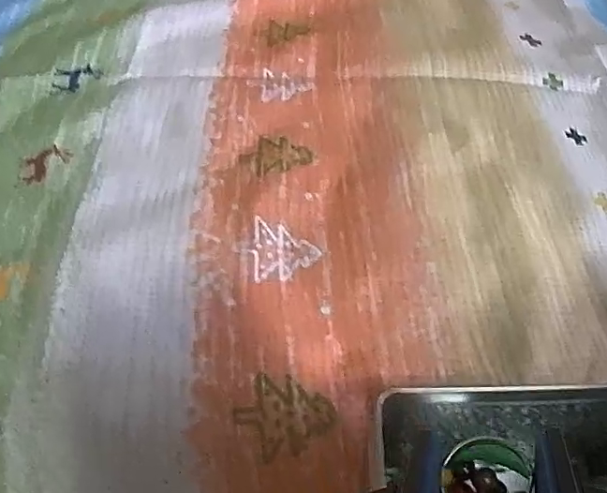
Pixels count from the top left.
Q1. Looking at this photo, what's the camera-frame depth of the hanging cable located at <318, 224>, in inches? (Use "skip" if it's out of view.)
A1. skip

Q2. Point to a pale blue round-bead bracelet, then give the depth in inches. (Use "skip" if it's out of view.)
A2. skip

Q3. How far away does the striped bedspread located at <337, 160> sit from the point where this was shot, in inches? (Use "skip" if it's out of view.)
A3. 12.8 in.

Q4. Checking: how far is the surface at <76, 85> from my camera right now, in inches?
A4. 14.2 in.

